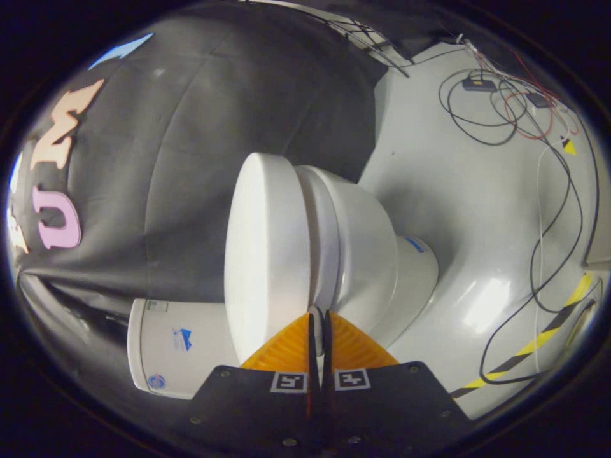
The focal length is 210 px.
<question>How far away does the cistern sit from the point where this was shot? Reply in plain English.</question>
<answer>336 mm from the camera.</answer>
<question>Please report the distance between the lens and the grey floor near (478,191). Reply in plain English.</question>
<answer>It's about 386 mm away.</answer>
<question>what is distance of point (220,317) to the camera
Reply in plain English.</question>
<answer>Approximately 466 mm.</answer>
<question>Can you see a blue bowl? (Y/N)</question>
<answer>N</answer>
